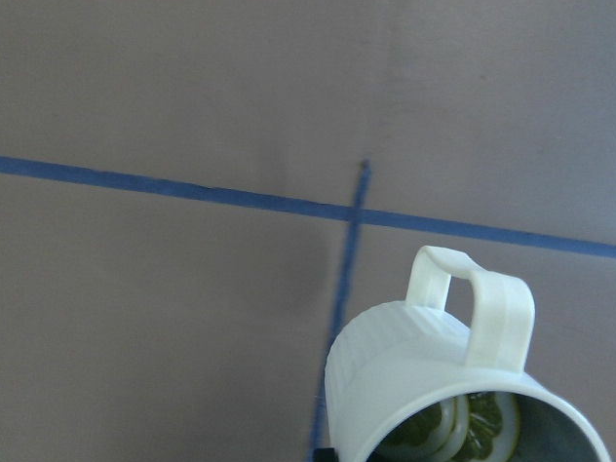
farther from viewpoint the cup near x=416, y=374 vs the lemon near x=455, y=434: lemon
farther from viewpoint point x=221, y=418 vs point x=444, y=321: point x=221, y=418
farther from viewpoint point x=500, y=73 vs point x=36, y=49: point x=500, y=73
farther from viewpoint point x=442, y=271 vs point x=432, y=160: point x=432, y=160
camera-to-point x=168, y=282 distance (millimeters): 284
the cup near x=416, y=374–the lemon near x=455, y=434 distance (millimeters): 50
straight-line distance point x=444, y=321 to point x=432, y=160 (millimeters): 147
